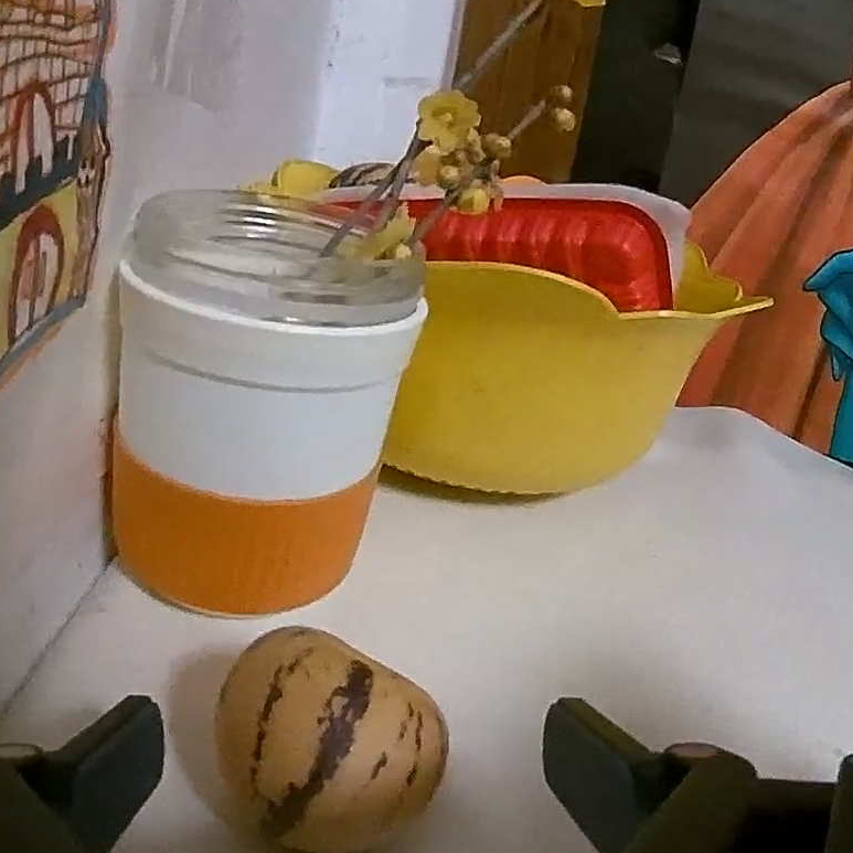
If a list named the striped fruit seen at column 332, row 742 as the compact one and the jar as the bulky one, would the list contain an error?
No.
To push the jar aside, should the gripper travel along the right or left part of the frame?
Left.
